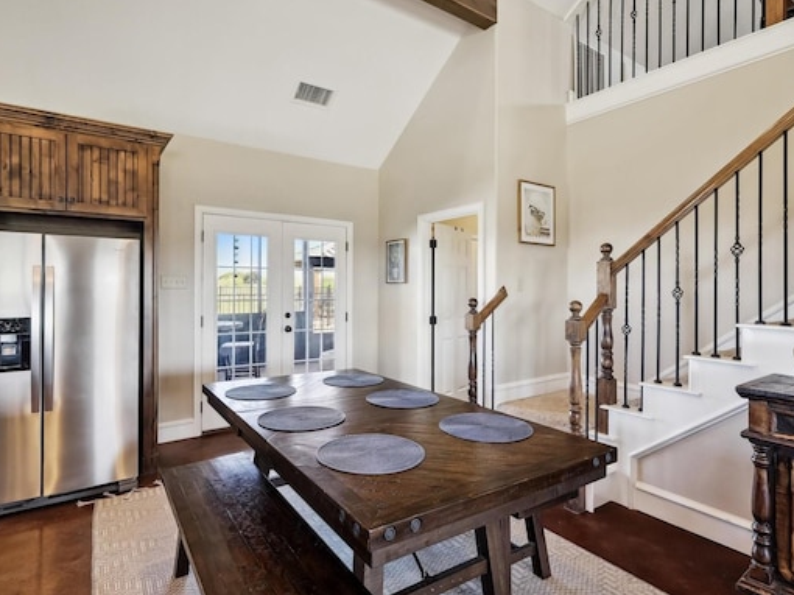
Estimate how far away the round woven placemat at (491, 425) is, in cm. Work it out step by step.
Opposite edges: (439, 428), (533, 428)
Actual size ≈ 37.6 cm
Size in the image = 533 - 439 = 94 px
Focal length ≈ 460 px
Depth = focal length × actual size / size in the image = 460 × 37.6 / 94 = 184.0 cm
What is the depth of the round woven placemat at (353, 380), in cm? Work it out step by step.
Opposite edges: (323, 380), (384, 380)
Actual size ≈ 35.5 cm
Size in the image = 384 - 323 = 61 px
Depth = focal length × actual size / size in the image = 460 × 35.5 / 61 = 267.7 cm
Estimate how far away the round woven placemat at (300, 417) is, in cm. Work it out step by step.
Opposite edges: (257, 421), (345, 416)
Actual size ≈ 36.5 cm
Size in the image = √((345 - 257)² + (421 - 416)²) = 88 px
Depth = focal length × actual size / size in the image = 460 × 36.5 / 88 = 190.8 cm
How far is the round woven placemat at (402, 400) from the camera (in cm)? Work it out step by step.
Opposite edges: (365, 399), (439, 399)
Actual size ≈ 36.7 cm
Size in the image = 439 - 365 = 74 px
Depth = focal length × actual size / size in the image = 460 × 36.7 / 74 = 228.1 cm
